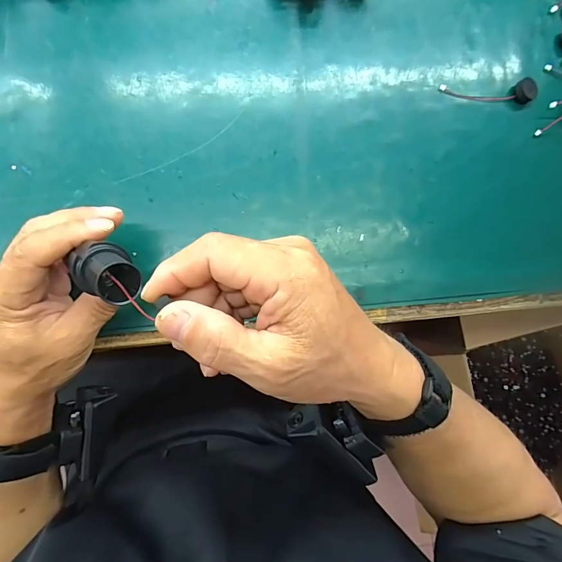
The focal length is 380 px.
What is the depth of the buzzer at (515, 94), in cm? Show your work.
Opposite edges: (438, 91), (536, 82)
True span: about 9.1 cm
Span in the image = sqrt((536 - 438)^2 + (91 - 82)^2) = 98 px
Depth = focal length * true span / span in the image = 380 * 9.1 / 98 = 35.3 cm
